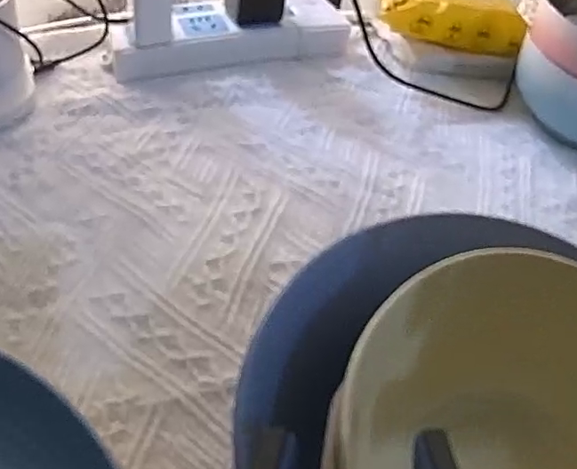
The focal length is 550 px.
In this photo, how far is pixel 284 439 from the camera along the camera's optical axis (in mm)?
106

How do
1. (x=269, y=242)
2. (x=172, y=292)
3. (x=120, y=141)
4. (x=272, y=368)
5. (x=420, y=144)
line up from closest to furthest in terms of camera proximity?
(x=272, y=368), (x=172, y=292), (x=269, y=242), (x=120, y=141), (x=420, y=144)

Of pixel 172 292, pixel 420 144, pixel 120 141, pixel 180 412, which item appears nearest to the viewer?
pixel 180 412

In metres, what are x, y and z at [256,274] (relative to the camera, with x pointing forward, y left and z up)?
(0.266, 0.016, -0.019)

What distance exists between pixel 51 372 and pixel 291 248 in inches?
5.25

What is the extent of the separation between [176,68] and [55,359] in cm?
23.7

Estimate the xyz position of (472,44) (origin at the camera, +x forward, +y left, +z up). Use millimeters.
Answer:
(416, -147, 162)

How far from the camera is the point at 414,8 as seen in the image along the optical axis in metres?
0.389

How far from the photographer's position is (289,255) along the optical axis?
0.277 meters

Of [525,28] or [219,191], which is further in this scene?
[525,28]

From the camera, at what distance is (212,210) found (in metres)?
0.294

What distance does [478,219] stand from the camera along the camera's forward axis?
0.191 m

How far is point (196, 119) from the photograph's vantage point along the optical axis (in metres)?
0.348

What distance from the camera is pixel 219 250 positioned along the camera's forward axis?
0.897ft

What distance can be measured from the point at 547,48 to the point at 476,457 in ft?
0.993

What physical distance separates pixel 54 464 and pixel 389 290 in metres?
0.134

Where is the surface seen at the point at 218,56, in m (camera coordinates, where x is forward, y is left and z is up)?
(0.389, 0.054, 0.133)

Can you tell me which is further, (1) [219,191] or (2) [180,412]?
(1) [219,191]

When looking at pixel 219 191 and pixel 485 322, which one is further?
pixel 219 191

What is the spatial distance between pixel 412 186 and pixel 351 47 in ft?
0.569

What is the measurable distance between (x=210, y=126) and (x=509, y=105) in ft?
0.784

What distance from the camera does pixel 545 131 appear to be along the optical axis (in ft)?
1.282

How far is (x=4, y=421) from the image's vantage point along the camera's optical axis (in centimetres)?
17.5
